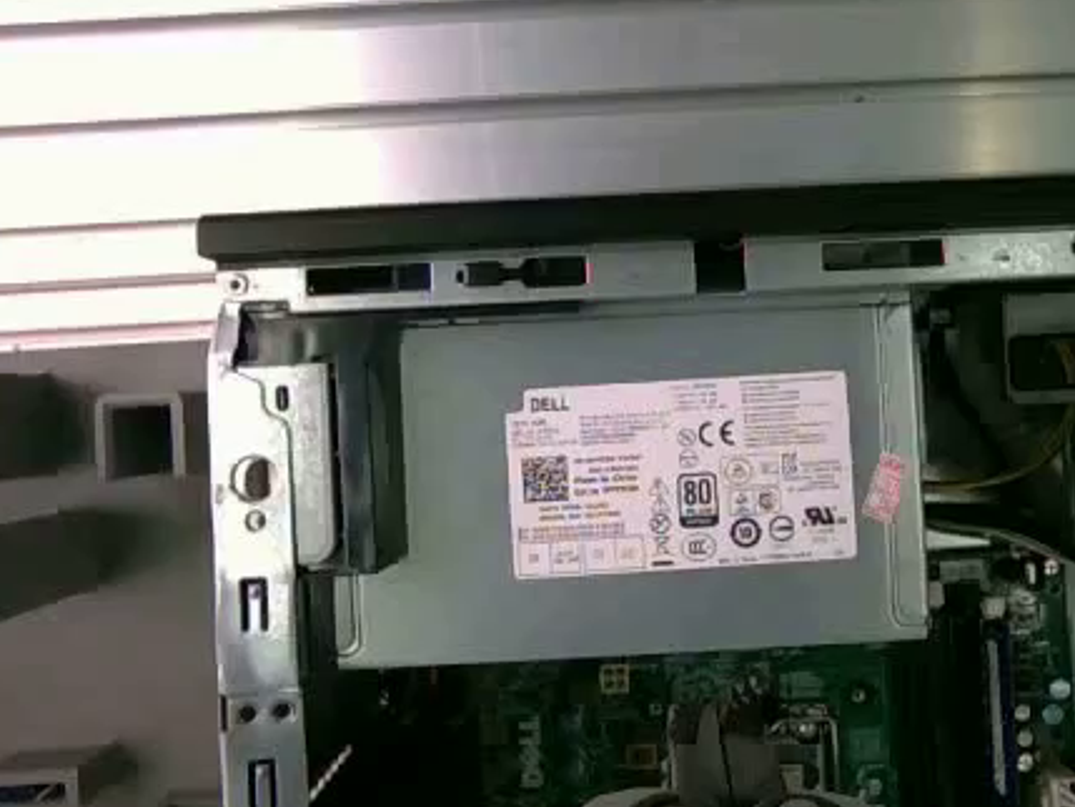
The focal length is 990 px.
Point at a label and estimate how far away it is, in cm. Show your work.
Position in the image: (727, 469)
Opposite edges: (511, 485), (851, 465)
Size in pixels = sqrt((851 - 511)^2 + (485 - 465)^2) = 341 px
Actual size: about 7.6 cm
Distance = focal length * actual size / size in pixels = 990 * 7.6 / 341 = 22.1 cm
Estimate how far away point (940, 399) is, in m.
0.376
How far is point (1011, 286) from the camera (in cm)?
22.1
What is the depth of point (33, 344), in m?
0.377
